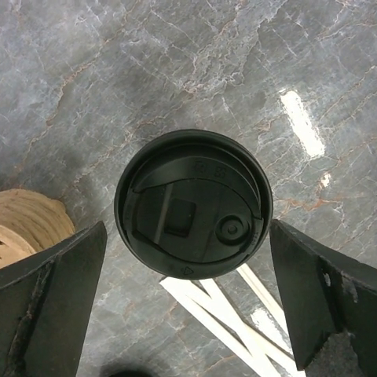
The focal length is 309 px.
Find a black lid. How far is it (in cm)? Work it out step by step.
Position in the image: (192, 204)
Edge pixels: (115, 204), (271, 204)
Apparent size = 271 - 115 = 156 px
Actual size ≈ 8.6 cm
Depth = focal length · actual size / apparent size = 309 · 8.6 / 156 = 17.0 cm
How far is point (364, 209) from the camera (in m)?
0.272
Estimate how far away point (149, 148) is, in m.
0.161
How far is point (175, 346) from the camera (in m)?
0.322
